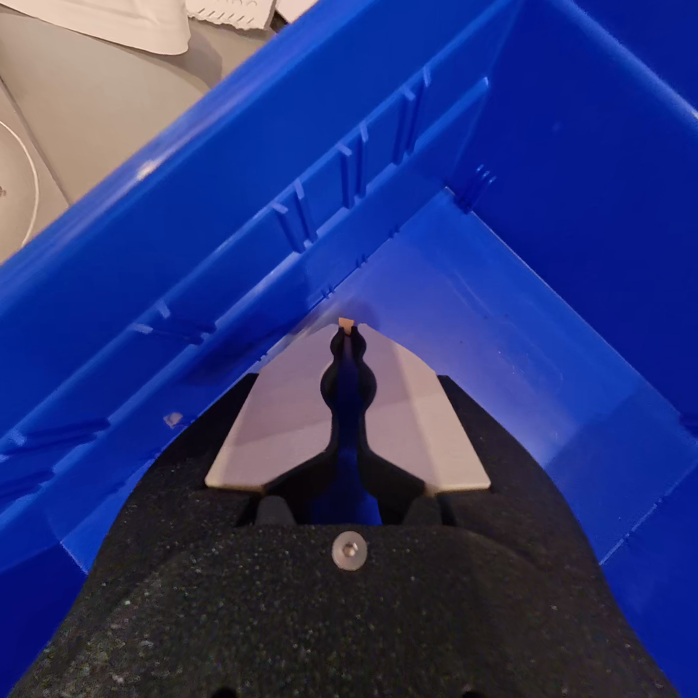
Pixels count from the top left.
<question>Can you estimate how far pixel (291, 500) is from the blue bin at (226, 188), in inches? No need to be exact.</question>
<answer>3 inches</answer>
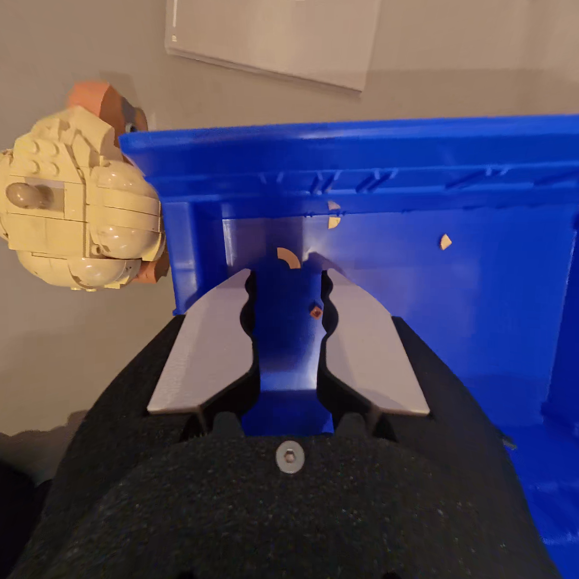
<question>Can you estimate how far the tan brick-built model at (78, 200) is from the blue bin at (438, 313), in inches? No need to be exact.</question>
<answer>9 inches</answer>
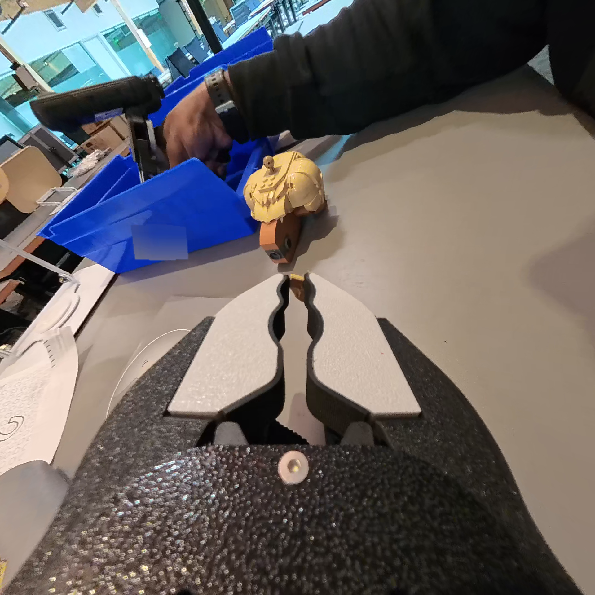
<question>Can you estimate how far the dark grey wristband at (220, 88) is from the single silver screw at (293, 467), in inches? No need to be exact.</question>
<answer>14 inches</answer>
